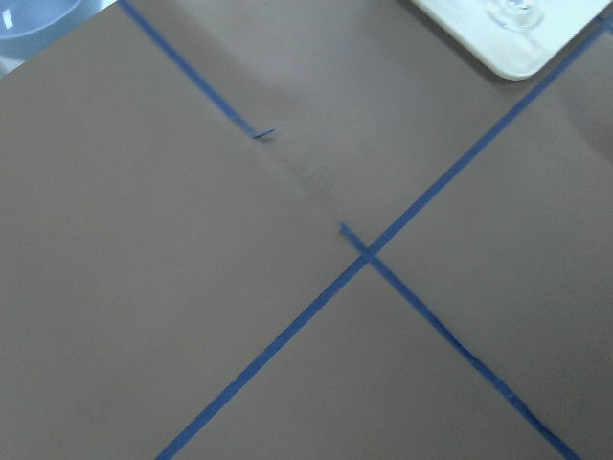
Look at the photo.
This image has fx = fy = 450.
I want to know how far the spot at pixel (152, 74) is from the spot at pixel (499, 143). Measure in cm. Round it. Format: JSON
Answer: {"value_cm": 38}
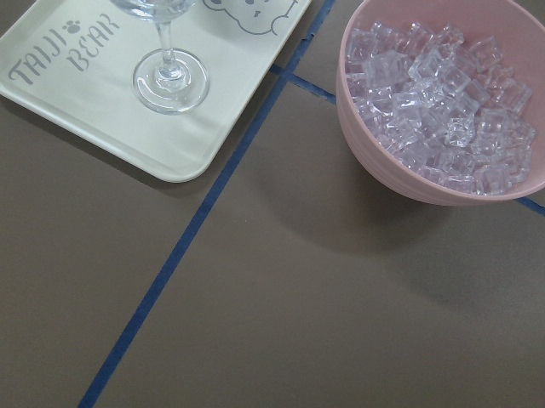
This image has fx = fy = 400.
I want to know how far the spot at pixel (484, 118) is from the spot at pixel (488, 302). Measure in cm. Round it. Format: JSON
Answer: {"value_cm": 16}
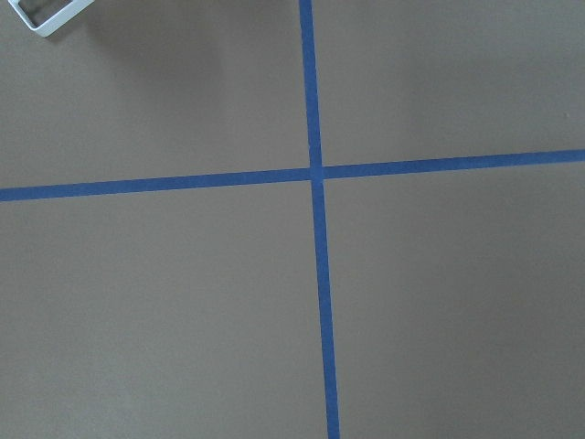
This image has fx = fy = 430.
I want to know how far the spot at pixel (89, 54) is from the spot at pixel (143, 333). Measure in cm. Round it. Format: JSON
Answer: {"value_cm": 23}
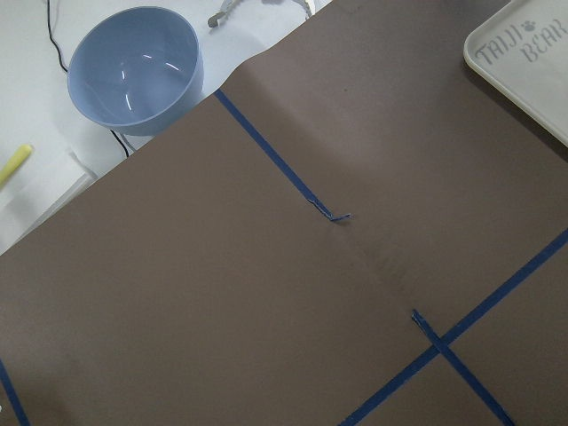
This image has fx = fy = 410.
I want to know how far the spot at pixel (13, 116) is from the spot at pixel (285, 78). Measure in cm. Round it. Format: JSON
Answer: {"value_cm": 50}
